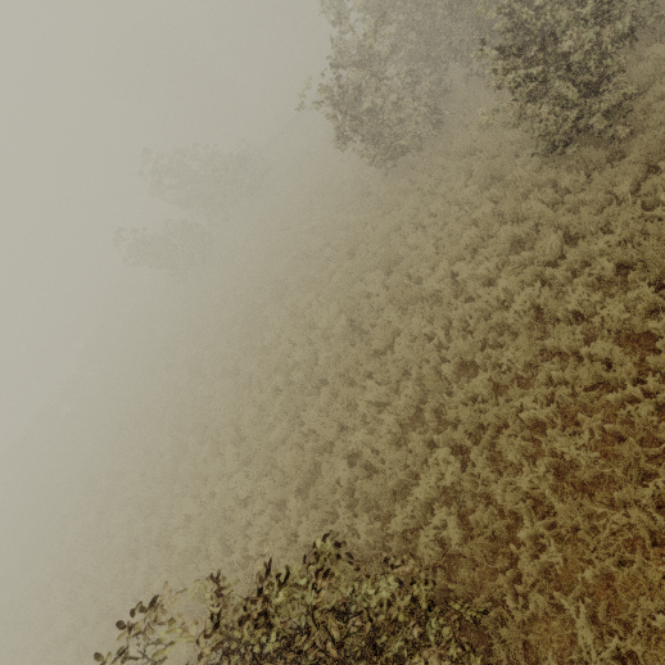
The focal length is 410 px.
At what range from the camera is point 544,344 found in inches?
313

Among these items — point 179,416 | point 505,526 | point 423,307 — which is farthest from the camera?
point 179,416

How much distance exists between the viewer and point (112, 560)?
605 inches

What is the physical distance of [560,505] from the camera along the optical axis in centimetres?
598

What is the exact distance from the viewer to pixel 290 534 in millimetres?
10080

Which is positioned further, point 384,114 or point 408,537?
point 384,114

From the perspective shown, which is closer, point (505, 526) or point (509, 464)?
point (505, 526)

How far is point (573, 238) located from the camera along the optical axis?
8.90 meters

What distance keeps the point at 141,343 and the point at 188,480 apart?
54.8 ft

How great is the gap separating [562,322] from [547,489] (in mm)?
3324

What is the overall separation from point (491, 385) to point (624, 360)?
247 cm

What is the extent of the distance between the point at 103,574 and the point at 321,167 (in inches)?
824

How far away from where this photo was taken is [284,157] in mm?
31286

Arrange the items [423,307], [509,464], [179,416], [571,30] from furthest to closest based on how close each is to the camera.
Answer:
[179,416], [423,307], [571,30], [509,464]

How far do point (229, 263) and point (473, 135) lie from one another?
1671 cm

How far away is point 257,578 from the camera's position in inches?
174

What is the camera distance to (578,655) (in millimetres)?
5272

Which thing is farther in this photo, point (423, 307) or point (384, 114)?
point (384, 114)

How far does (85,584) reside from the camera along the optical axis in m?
15.5

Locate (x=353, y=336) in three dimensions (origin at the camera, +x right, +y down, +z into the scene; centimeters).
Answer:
(67, 9, 1237)

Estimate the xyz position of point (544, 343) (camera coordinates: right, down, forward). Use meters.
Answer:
(4.22, 0.19, 7.92)

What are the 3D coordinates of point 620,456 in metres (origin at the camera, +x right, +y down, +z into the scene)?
(4.09, 1.73, 5.70)
